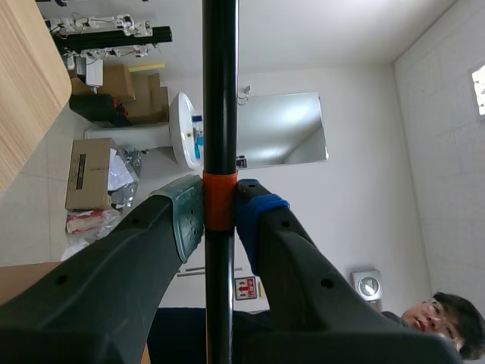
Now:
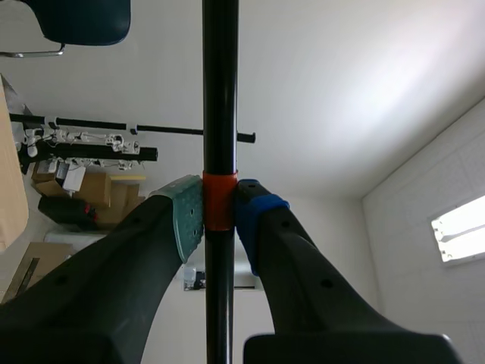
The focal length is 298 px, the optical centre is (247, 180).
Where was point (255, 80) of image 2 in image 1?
out of view
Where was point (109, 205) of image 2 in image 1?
[134, 98]
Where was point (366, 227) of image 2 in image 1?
[397, 93]
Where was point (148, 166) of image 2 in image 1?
[164, 49]
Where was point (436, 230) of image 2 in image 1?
[476, 82]
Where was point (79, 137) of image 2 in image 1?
[87, 24]
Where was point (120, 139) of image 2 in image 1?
[129, 21]
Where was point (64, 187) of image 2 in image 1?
[88, 83]
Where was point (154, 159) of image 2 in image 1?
[170, 39]
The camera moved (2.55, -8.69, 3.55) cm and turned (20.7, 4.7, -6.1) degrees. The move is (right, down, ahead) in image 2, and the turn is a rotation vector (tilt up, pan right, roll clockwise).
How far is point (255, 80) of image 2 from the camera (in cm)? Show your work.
Match in image 1: out of view, so can't triangulate
Depth by eye ≈ 149.5 cm
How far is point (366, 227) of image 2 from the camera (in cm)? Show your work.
Match in image 1: (397, 93)
Lens distortion: small
Without the rotation = (397, 93) rotated by (-20.7, -4.7, 6.1) degrees = (366, 218)
Shift in y = 218 - 227 = -9 px, too small to triangulate
Depth by eye ≈ 259.3 cm
